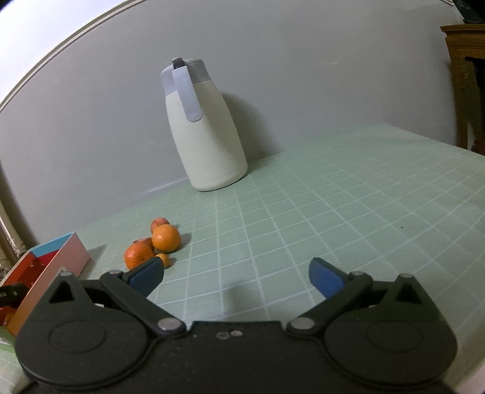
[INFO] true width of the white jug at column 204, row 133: 119 mm.
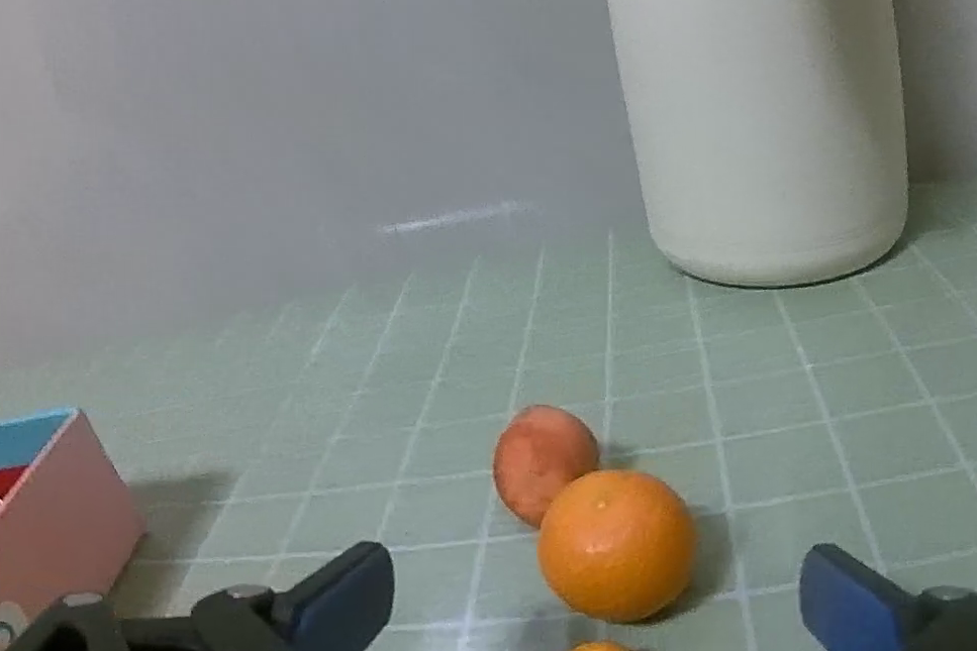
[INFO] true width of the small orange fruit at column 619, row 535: 36 mm.
